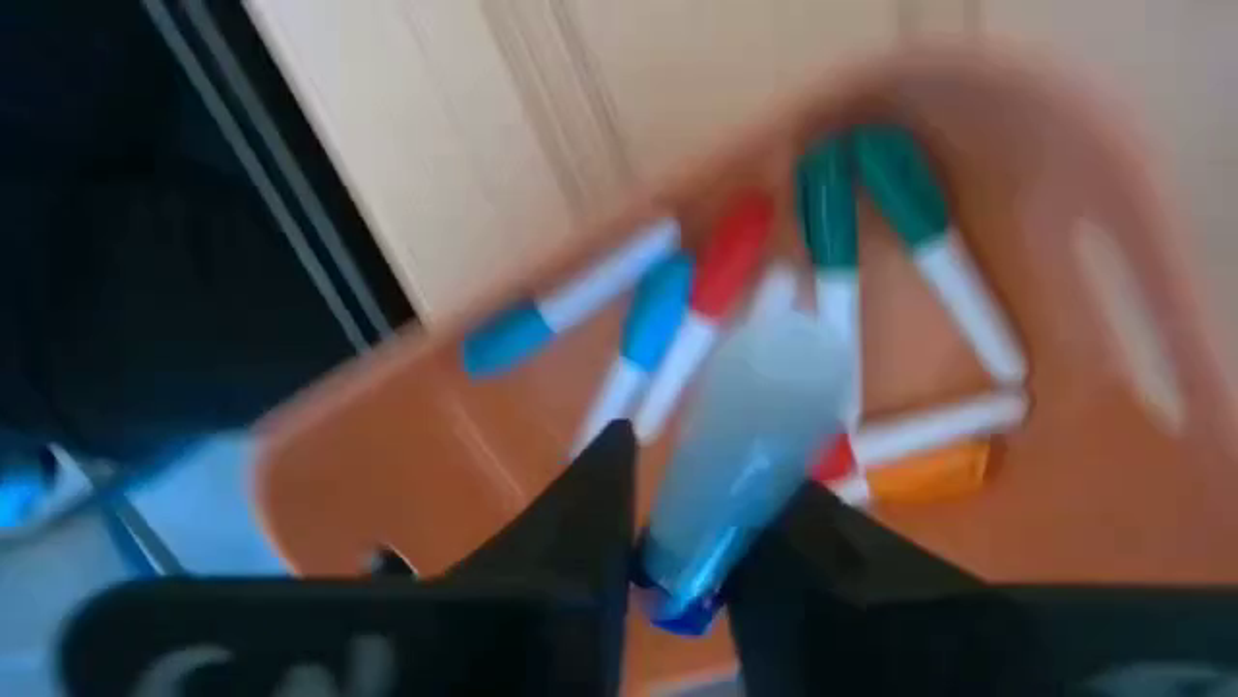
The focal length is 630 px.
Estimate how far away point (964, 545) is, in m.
0.180
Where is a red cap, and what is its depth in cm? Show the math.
Pixel: (728, 262)
Edge pixels: (700, 314), (764, 194)
Size in the image = √((764 - 700)² + (314 - 194)²) = 136 px
Actual size ≈ 3.9 cm
Distance from the camera = focal length · actual size / size in the image = 630 · 3.9 / 136 = 18.1 cm
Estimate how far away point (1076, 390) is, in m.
0.169
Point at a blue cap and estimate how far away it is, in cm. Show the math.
Pixel: (513, 335)
Edge pixels: (491, 322), (517, 363)
Size in the image = √((517 - 491)² + (363 - 322)²) = 49 px
Actual size ≈ 1.6 cm
Distance from the camera = focal length · actual size / size in the image = 630 · 1.6 / 49 = 20.6 cm
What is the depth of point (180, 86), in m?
0.208
